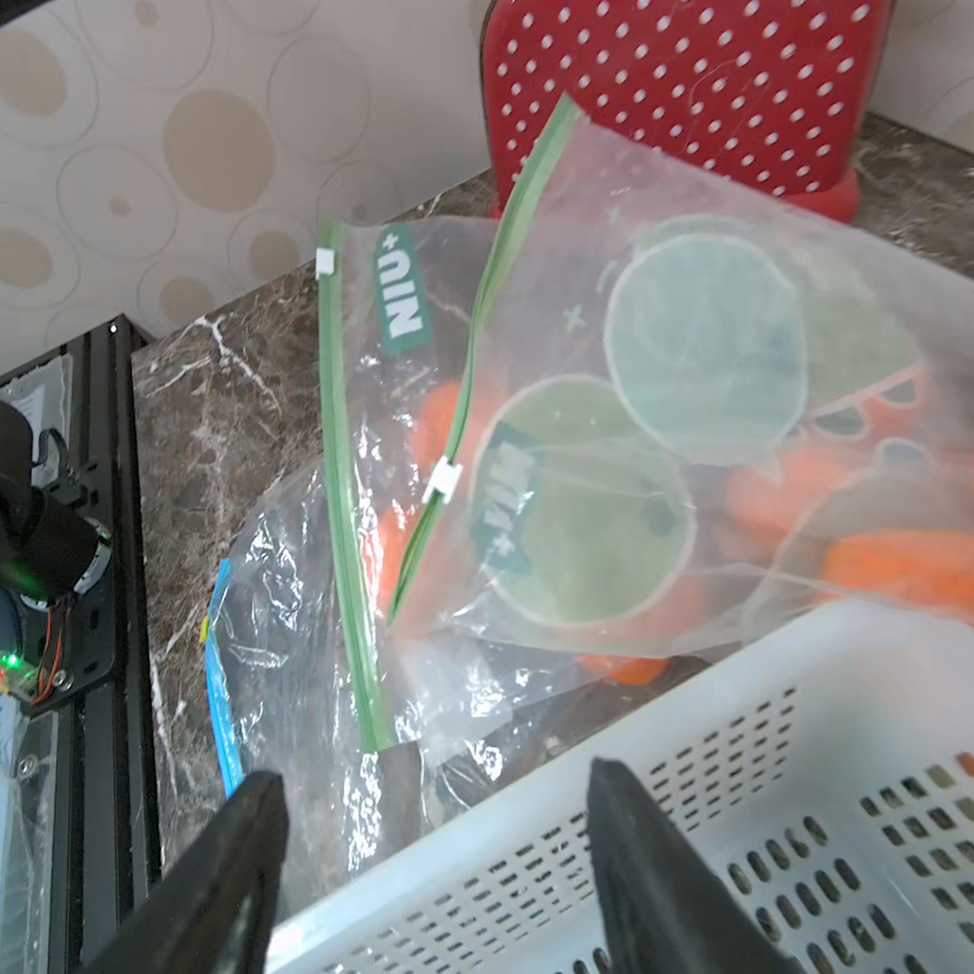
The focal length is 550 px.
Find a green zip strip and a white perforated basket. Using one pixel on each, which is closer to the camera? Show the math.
Green zip strip: at (332, 341), depth: about 28.5 cm
White perforated basket: at (912, 813), depth: about 20.3 cm
Comparison: 20.3 < 28.5
Closer to the camera: white perforated basket
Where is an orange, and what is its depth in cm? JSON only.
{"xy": [928, 569], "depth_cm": 22.6}
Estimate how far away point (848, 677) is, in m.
0.19
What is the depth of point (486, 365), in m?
0.23
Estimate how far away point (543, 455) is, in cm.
24.4
